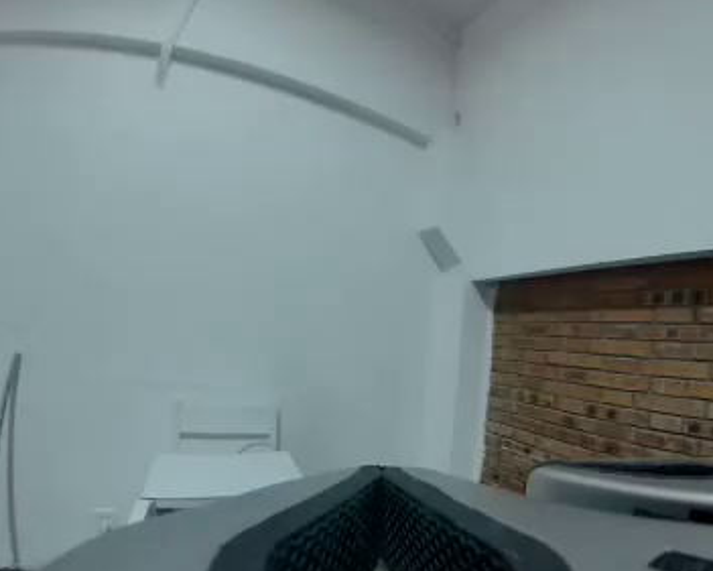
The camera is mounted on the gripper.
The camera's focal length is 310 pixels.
Please tell me the depth of the spot at pixel x=571, y=112 as seen from the camera. In cm, please.
99.5
How far is the spot at pixel x=470, y=263 from the spot at pixel x=531, y=155? In cm, please.
54.0
Work out how far the spot at pixel x=468, y=435 is from the camera's viewpoint. In cm, please.
126.0
What is the distance between the camera and the spot at pixel x=559, y=350? In cm, please.
106.3
Next, the distance between the spot at pixel x=468, y=435 and the spot at pixel x=482, y=181. In cm, please.
120.3
Which is nearer to us in this shot, the spot at pixel x=279, y=301 or the spot at pixel x=482, y=181?
spot at pixel x=279, y=301
Could you tell me how far apart the spot at pixel x=279, y=301 and the spot at pixel x=571, y=112 really are? In cm, please.
136.1
